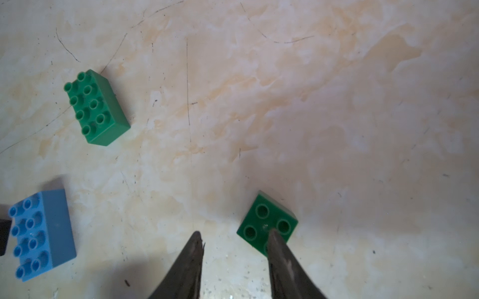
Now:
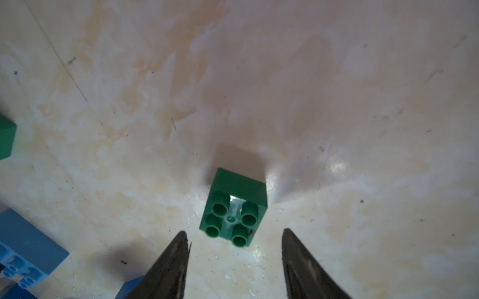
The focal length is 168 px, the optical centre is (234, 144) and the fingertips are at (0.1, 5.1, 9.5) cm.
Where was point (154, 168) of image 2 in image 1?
[212, 181]
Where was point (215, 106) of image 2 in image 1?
[271, 148]
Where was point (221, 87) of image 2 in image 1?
[278, 138]
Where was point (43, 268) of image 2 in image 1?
[53, 258]
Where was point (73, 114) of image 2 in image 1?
[175, 131]
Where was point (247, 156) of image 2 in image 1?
[286, 188]
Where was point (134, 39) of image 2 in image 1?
[235, 102]
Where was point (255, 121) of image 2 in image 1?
[295, 164]
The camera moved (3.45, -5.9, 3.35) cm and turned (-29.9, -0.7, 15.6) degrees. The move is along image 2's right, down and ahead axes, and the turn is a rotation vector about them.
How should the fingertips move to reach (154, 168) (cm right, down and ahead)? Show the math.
Match in image 1: (212, 181)
Lens distortion: small
Without the rotation = (212, 181) rotated by (29.9, 0.7, -15.6) degrees = (212, 97)
Parallax in y = 97 - 168 = -71 px
Pixels from centre = 97 - 144 = -47 px
Depth = (focal length * move down - pixels from centre * move ahead) / parallax = (168 * (-5.9) - (-47) * 3.35) / (-71) = (-991.2 - (-157.45)) / (-71) = -833.75 / (-71) = 11.7 cm
Right of the camera ~ -5.5 cm
Down from the camera ~ 1.5 cm
Offset = (right, down, depth) - fingertips = (-5.5, 1.5, 11.7) - (0.1, 5.1, 9.5) = (-5.6, -3.6, 2.2) cm
Would closing now pinch that exact spot? no
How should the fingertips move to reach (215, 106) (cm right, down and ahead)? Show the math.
Match in image 1: (271, 148)
Lens distortion: small
Without the rotation = (271, 148) rotated by (29.9, 0.7, -15.6) degrees = (265, 41)
Parallax in y = 41 - 106 = -65 px
Pixels from centre = 41 - 144 = -103 px
Depth = (focal length * move down - pixels from centre * move ahead) / parallax = (168 * (-5.9) - (-103) * 3.35) / (-65) = (-991.2 - (-345.05)) / (-65) = -646.15 / (-65) = 9.9 cm
Right of the camera = (x - centre x) * depth / focal length = (215 - 234) * 9.9 / 168 = -1.1 cm
Down from the camera = (y - centre y) * depth / focal length = (106 - 144) * 9.9 / 168 = -2.2 cm
Offset = (right, down, depth) - fingertips = (-1.1, -2.2, 9.9) - (0.1, 5.1, 9.5) = (-1.2, -7.3, 0.4) cm
Would closing now pinch that exact spot? no
